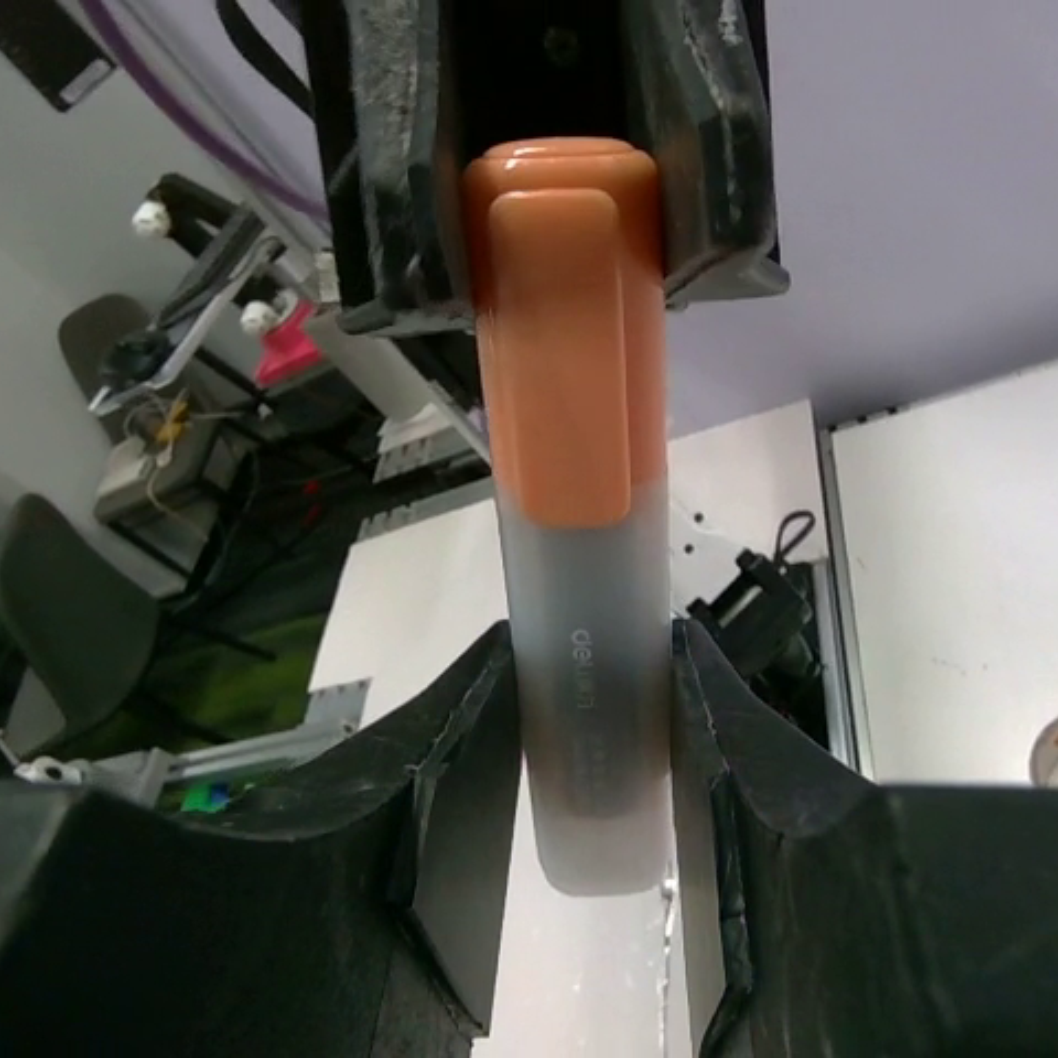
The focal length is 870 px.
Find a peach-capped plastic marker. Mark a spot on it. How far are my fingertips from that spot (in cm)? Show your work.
Where the fingertips would meet: at (598, 634), depth: about 14.9 cm
Peach-capped plastic marker: at (560, 210), depth: about 9.5 cm
Ahead = object depth - fingertip depth = 9.5 - 14.9 = -5.4 cm
Right of the fingertips: about -0.2 cm
Down from the fingertips: about -5.3 cm
Total distance = sqrt(ahead^2 + right^2 + down^2) = sqrt((-5.4)^2 + (-0.2)^2 + (-5.3)^2) = 7.6 cm
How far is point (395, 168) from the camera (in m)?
0.086
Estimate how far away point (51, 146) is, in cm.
216.5
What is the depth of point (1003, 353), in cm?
79.7
